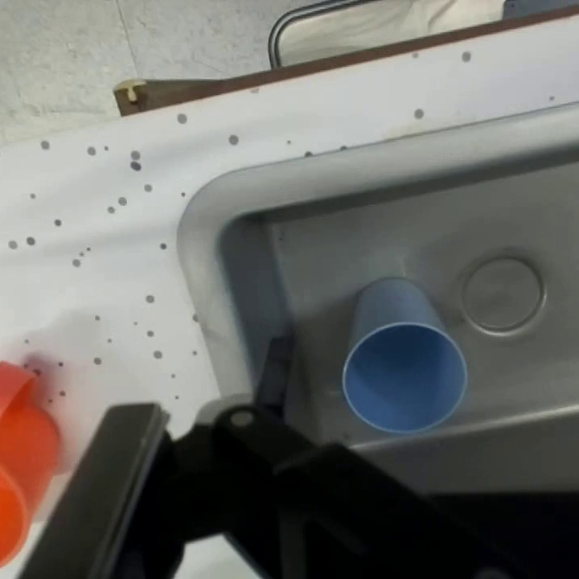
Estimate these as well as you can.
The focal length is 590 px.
Query: Which thirds line could the drain reach without crossing the centre of the frame: right or left?
Result: Right.
Query: Someone facing the camera is told to glance toward the drain. With 12 o'clock straight ahead, should they glance nearer 3 o'clock or 9 o'clock?
Result: 9 o'clock.
